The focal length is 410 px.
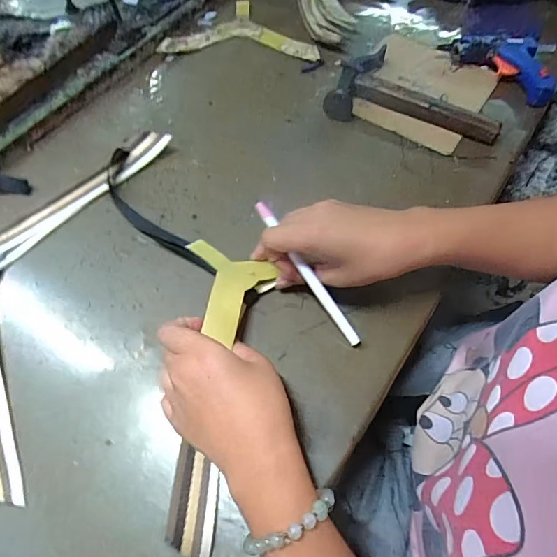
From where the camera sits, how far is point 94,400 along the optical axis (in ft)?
1.092

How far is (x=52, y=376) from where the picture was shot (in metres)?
0.344

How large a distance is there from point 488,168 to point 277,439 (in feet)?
1.228

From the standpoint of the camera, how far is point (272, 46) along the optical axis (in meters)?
0.576

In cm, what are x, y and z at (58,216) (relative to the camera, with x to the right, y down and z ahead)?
(-21.4, -5.8, 43.0)

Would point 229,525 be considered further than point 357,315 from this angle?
No

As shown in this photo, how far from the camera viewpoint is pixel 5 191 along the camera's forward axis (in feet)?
1.467

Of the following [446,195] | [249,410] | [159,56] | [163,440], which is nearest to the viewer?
[249,410]

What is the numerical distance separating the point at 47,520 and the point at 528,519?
0.306 metres

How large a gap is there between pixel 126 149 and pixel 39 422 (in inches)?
11.00

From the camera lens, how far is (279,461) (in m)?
0.233

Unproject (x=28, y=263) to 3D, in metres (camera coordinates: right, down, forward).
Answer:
(-0.228, -0.011, 0.401)

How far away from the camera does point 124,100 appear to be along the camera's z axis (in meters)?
0.516

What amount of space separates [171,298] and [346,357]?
165mm

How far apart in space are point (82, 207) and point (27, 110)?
0.137m

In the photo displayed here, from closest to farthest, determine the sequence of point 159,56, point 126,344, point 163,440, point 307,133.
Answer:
point 163,440 < point 126,344 < point 307,133 < point 159,56

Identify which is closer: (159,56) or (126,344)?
(126,344)

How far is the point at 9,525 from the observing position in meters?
0.288

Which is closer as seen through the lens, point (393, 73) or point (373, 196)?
point (373, 196)

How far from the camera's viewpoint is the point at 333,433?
0.309 m

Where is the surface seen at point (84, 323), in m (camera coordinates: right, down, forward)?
(-0.167, 0.041, 0.369)

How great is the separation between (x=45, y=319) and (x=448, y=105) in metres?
0.466

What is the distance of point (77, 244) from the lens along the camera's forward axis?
0.412m
